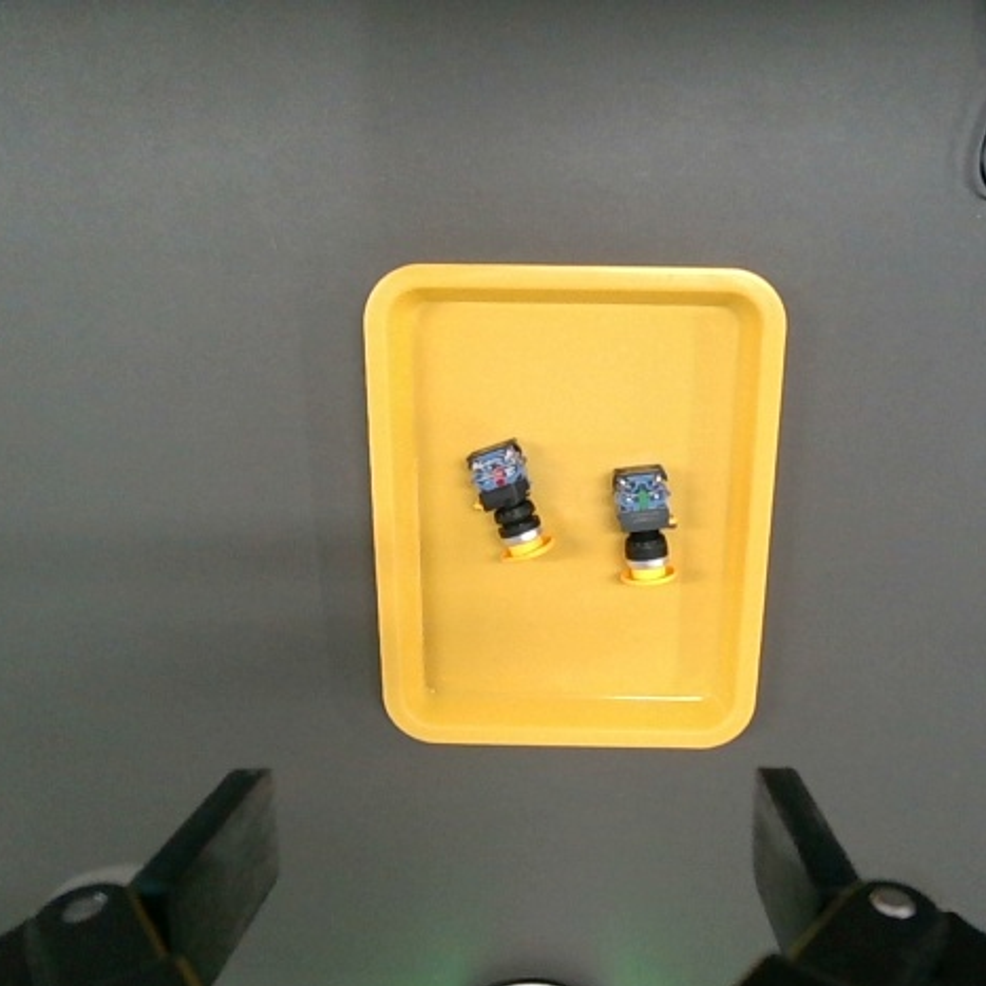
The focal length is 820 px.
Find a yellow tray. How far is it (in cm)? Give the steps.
Location: (604, 368)
Edge pixels: (568, 745), (576, 267)
Apparent span = √((576 − 568)² + (745 − 267)²) = 478 px
Actual span ≈ 33.4 cm
Depth = focal length × actual span ÷ apparent span = 820 × 33.4 ÷ 478 = 57.3 cm
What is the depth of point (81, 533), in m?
0.59
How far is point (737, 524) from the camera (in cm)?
56.1
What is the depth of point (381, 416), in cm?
53.2
